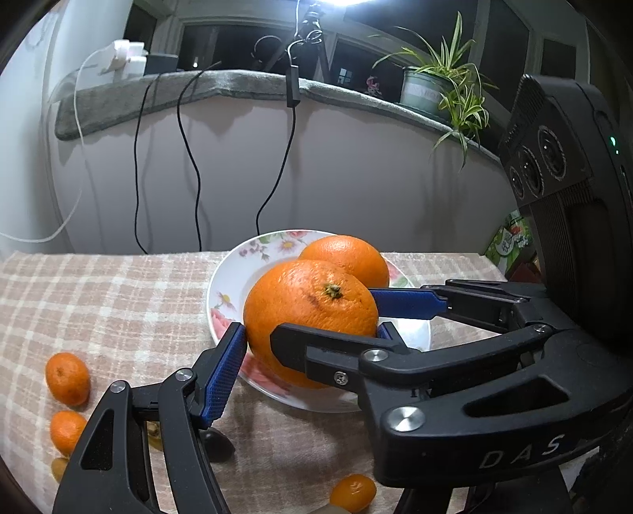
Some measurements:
need distance the orange located at [311, 312] to the checked cloth located at [118, 308]
I need it in mm. Digits only.
Answer: 179
Estimate the distance from the camera to the orange located at [311, 312]. I need it in mm. Digits only.
Answer: 102
Of the two, point [280, 465] and the checked cloth located at [118, 308], which is closest to the camera?
Answer: point [280, 465]
